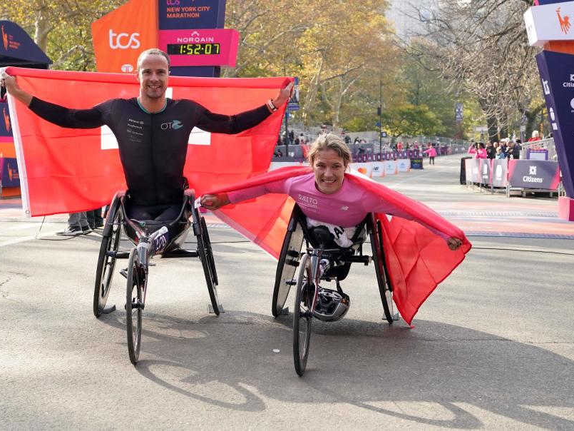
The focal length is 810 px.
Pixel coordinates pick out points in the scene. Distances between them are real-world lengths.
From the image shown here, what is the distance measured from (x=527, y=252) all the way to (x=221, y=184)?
16.6ft

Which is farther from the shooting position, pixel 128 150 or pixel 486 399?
pixel 128 150

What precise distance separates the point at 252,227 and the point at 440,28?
2483cm

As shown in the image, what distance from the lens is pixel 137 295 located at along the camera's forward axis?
5.13m

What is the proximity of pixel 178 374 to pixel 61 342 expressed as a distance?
1.12 metres

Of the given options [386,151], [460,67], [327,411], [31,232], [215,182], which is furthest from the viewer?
[386,151]

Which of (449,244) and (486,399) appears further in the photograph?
(449,244)

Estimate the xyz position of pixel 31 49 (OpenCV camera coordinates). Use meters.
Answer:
(-7.69, -4.98, 24.17)

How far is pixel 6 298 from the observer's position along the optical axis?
707cm

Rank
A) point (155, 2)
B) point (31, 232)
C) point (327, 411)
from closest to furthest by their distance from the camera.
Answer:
point (327, 411), point (31, 232), point (155, 2)

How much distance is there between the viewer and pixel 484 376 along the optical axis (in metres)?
5.02

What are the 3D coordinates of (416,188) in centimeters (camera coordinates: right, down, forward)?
(477, -101, 3005)

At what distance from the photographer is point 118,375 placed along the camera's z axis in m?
4.85

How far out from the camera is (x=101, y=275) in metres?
6.03

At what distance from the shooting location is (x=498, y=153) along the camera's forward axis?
31.4 meters

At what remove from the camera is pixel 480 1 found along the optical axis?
25.2m

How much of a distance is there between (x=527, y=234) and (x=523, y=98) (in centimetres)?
2272

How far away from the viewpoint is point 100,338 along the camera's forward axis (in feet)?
18.9

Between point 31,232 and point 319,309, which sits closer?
point 319,309

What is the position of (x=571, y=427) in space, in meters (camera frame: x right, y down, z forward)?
(1.44, 1.07, 4.13)

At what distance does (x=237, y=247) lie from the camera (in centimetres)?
1093

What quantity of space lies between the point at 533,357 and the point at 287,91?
2.91 m

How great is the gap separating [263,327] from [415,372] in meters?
1.50
